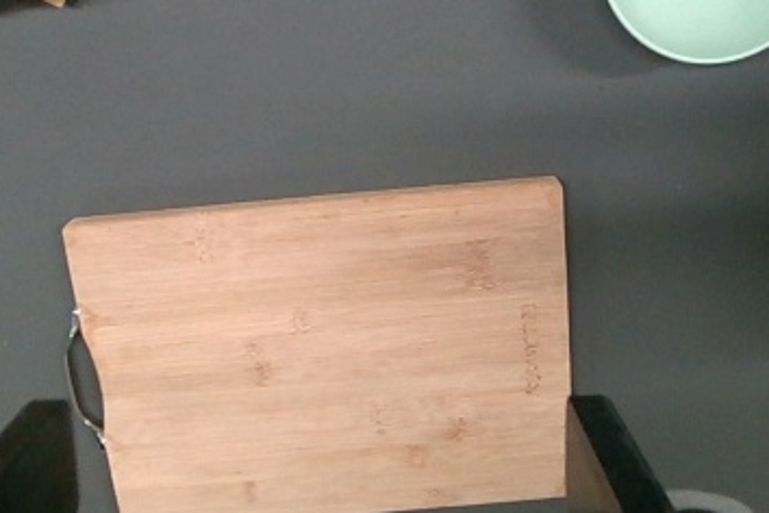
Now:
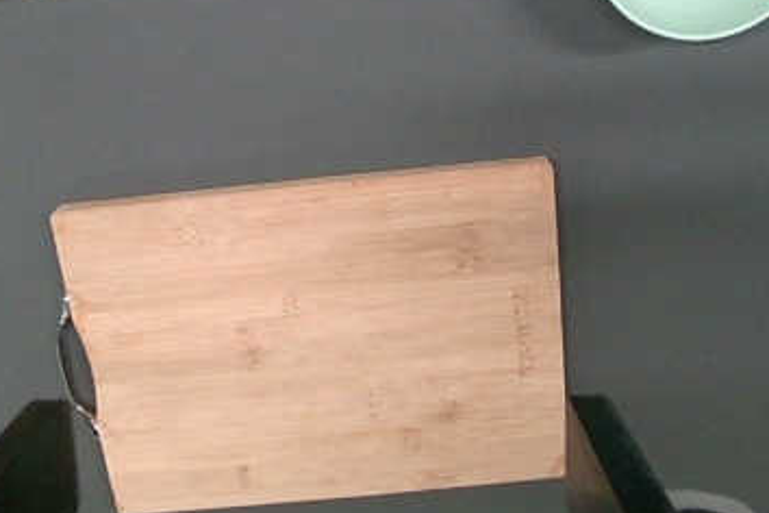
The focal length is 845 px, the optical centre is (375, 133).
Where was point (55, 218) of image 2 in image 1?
[67, 231]
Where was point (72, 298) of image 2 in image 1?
[82, 312]
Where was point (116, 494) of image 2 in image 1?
[122, 509]
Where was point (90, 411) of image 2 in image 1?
[97, 425]
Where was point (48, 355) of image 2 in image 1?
[56, 367]
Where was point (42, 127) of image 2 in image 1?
[56, 140]
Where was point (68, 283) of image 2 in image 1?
[78, 296]
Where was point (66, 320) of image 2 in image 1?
[75, 333]
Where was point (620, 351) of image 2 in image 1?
[626, 370]
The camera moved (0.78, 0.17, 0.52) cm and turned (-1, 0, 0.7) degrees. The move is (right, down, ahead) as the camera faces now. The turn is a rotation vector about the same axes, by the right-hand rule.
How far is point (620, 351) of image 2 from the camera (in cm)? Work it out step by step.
Match in image 1: (626, 370)
Lens distortion: small
Corrected for the turn = (626, 370) rotated by (1, 0, -0.7) degrees = (628, 351)
Shift in x = 628 - 620 = 8 px, too small to triangulate
Depth ~ 59.1 cm
